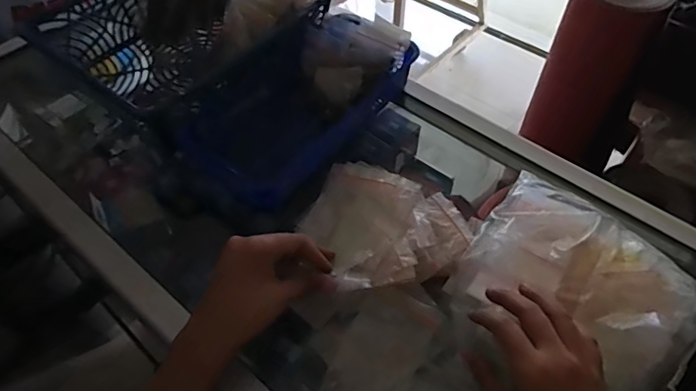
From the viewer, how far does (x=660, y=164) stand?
132.4 centimetres

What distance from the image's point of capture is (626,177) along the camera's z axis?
1.415 meters

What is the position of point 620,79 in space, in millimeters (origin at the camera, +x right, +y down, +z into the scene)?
(710, -302, 1320)

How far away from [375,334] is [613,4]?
1.146m

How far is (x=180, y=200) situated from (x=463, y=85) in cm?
239.1

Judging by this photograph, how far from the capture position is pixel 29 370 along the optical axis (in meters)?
1.485

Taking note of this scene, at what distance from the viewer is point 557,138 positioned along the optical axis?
1505 millimetres

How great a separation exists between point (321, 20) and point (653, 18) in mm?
973

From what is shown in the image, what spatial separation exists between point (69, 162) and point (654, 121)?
4.638 feet

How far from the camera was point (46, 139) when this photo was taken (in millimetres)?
721

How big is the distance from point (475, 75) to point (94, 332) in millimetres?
2157

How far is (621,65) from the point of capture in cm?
129.4

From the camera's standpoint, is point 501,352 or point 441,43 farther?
point 441,43

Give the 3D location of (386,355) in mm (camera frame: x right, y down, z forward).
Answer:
(30, 127, 400)

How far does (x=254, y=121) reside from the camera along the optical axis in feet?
1.926

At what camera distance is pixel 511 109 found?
8.975ft

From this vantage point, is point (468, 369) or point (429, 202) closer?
point (468, 369)

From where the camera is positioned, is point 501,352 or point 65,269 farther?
point 65,269

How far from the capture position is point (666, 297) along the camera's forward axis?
0.395 meters

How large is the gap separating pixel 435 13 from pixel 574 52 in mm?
1425

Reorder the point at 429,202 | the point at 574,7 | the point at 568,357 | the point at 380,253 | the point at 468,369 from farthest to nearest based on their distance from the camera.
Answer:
1. the point at 574,7
2. the point at 429,202
3. the point at 380,253
4. the point at 468,369
5. the point at 568,357

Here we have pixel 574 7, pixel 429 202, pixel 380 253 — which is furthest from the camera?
pixel 574 7

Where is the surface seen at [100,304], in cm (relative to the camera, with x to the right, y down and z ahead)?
(-70.1, 30.9, 143.5)
